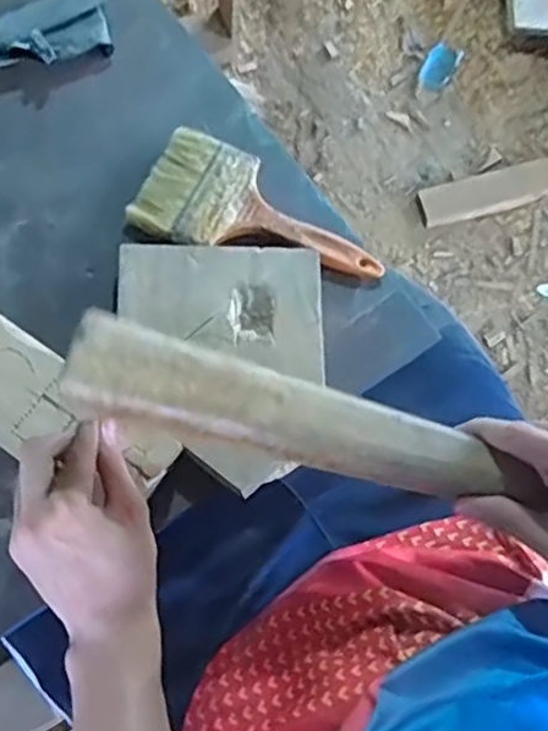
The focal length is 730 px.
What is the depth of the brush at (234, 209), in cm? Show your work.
Opposite edges: (151, 168), (383, 277)
Physical size across the view ≈ 19.1 cm
Size in the image = √((383 − 151)² + (277 − 168)²) = 256 px
Distance from the camera = focal length × physical size / size in the image = 730 × 19.1 / 256 = 54.5 cm
